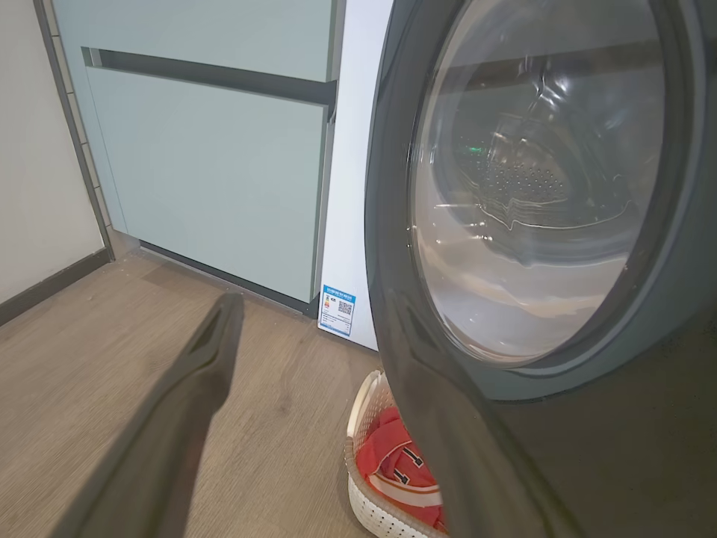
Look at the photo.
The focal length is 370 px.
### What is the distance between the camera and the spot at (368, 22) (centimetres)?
I'd say 43.0 centimetres.

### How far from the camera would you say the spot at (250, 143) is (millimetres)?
Roughly 592 millimetres.

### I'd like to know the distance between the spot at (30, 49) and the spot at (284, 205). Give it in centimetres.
Around 56.6 centimetres.

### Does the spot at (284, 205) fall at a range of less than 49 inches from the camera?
yes

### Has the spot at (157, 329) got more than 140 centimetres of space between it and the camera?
no

